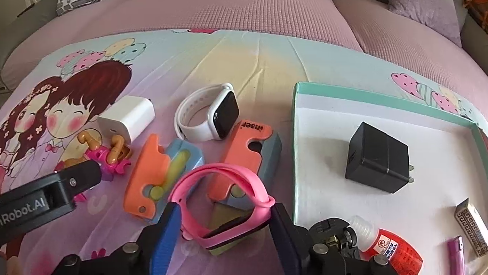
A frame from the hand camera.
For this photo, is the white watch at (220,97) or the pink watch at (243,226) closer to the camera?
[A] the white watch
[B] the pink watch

[B] the pink watch

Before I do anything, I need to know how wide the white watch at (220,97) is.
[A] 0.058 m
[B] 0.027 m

[A] 0.058 m

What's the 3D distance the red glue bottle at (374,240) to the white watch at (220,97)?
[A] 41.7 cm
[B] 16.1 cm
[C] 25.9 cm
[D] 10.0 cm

[B] 16.1 cm

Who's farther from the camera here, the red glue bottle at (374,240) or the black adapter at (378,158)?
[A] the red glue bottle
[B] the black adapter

[B] the black adapter

